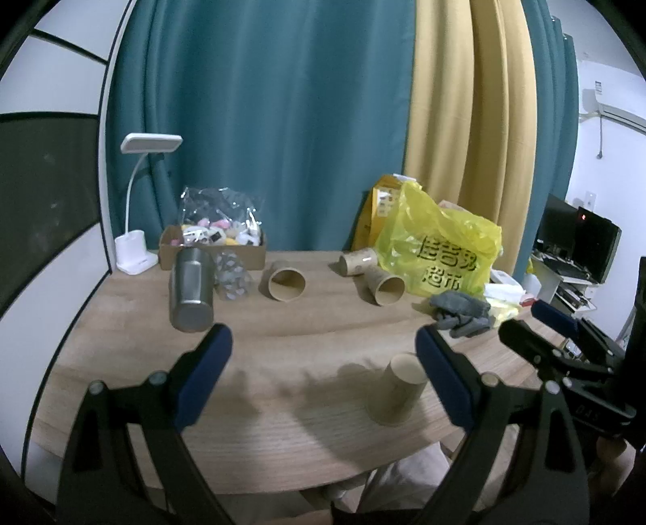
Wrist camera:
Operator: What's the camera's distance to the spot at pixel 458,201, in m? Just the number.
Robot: 0.821
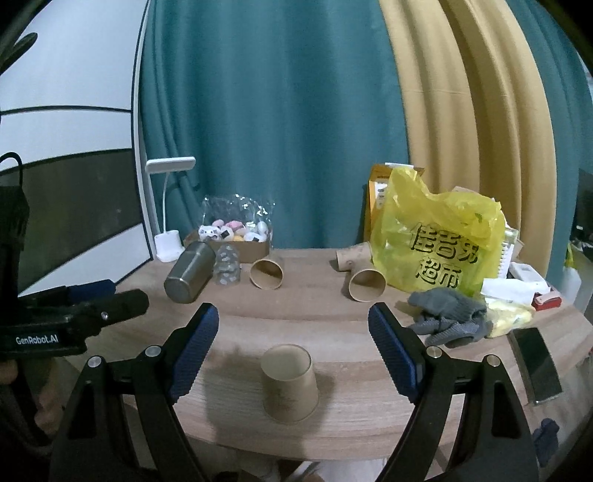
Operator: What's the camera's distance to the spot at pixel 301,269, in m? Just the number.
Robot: 0.582
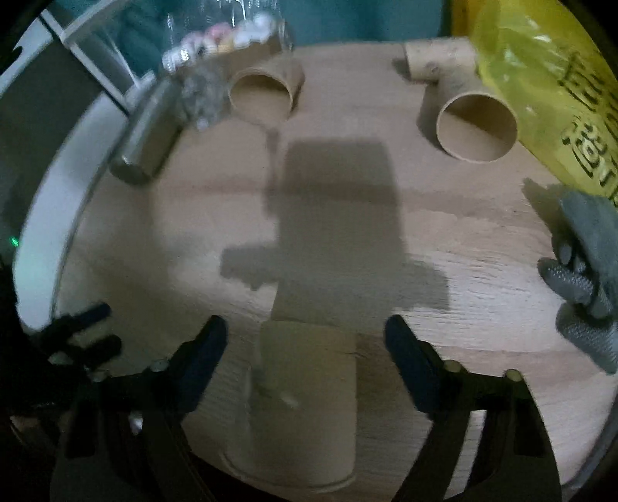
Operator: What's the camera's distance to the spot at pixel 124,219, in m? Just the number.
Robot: 0.260
